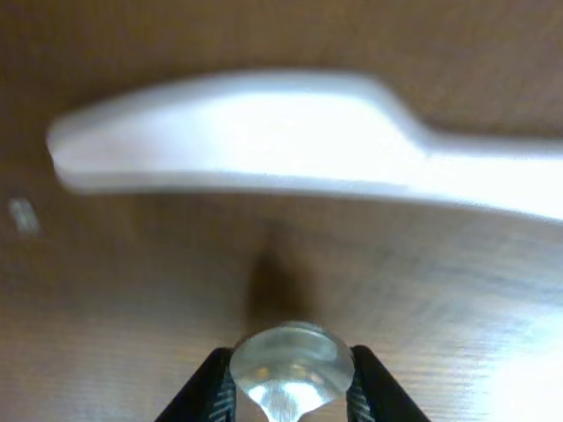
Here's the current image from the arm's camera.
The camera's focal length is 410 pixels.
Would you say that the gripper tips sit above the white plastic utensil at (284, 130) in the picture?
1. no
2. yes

1

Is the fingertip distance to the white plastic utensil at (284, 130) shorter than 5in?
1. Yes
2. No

1

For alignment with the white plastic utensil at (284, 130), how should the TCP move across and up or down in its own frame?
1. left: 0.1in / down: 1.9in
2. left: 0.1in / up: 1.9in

2

